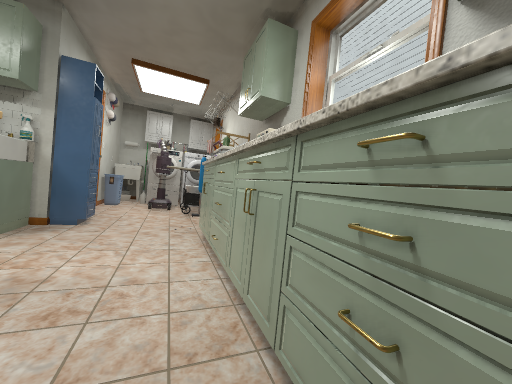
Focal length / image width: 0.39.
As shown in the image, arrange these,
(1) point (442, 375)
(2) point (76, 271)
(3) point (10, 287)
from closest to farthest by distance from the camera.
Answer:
(1) point (442, 375) → (3) point (10, 287) → (2) point (76, 271)

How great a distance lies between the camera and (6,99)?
7.233 feet

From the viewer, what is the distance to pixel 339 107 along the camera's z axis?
51.9 centimetres

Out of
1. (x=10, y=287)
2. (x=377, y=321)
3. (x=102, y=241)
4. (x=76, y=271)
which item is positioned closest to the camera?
(x=377, y=321)

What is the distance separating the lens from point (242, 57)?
9.793 ft

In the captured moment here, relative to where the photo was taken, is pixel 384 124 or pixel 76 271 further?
pixel 76 271

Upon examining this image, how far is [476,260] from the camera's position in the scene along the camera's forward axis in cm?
29.1

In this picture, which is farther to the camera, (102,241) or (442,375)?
(102,241)

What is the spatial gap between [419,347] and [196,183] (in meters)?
5.14

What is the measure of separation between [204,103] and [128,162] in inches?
100.06

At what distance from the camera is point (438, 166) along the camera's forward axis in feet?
1.13

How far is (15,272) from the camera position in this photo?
130.0cm

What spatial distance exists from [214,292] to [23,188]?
94.39 inches

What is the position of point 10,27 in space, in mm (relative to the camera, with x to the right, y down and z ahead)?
(-2253, -1510, 1961)

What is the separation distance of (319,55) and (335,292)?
193.3 centimetres

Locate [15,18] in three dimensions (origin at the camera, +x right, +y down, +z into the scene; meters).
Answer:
(-2.216, -1.599, 1.969)

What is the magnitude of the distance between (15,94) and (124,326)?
111.19 inches

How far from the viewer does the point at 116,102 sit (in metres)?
4.30

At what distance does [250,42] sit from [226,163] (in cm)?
192.6

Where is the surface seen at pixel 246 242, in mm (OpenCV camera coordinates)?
(-49, 260, 1101)

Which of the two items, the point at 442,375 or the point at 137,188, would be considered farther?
the point at 137,188

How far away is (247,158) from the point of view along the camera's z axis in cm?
120.9

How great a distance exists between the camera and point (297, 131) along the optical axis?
712 mm
